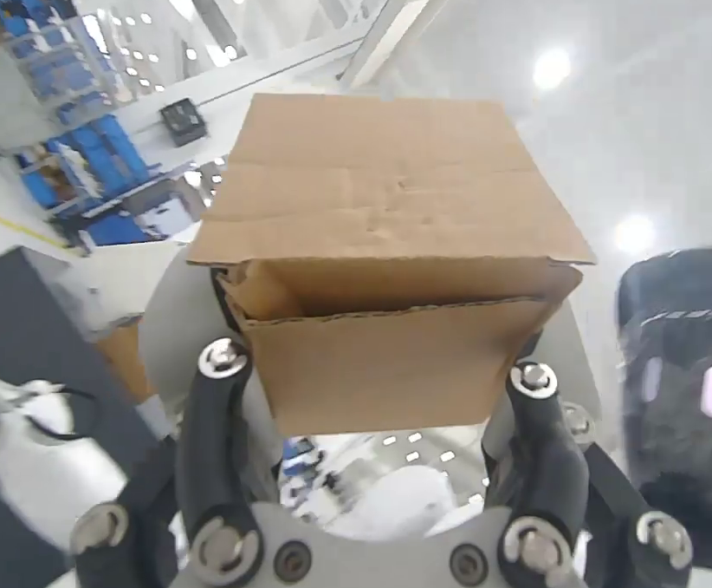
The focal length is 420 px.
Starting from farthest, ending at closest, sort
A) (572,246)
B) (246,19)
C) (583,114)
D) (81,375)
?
(246,19), (583,114), (81,375), (572,246)

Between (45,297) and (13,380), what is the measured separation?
0.668 ft

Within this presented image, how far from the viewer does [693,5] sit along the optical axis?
12.177ft

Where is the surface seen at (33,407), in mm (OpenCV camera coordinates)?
(-369, 129, 482)

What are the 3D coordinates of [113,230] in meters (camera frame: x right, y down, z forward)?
(-3.787, -0.992, 6.517)

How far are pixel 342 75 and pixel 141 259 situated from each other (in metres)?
7.347

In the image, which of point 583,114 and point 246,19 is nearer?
point 583,114

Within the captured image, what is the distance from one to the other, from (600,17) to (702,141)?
1887mm

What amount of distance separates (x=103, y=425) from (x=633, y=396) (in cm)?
114.9

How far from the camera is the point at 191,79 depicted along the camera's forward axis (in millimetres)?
6673

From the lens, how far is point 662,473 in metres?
0.306

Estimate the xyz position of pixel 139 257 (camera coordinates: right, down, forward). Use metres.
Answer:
(-0.609, -0.104, 1.183)

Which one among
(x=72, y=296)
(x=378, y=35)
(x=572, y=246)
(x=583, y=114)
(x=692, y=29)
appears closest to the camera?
(x=572, y=246)

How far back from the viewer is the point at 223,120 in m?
7.055

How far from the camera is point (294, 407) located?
0.431 ft

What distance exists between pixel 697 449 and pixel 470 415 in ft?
0.874

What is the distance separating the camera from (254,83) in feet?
23.000

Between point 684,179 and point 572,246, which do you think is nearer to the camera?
point 572,246

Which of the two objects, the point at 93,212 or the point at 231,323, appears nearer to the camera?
the point at 231,323

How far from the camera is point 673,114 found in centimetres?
442.8

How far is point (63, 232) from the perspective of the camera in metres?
6.005

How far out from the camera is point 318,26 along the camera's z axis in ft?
24.505

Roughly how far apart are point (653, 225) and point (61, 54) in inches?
323.07
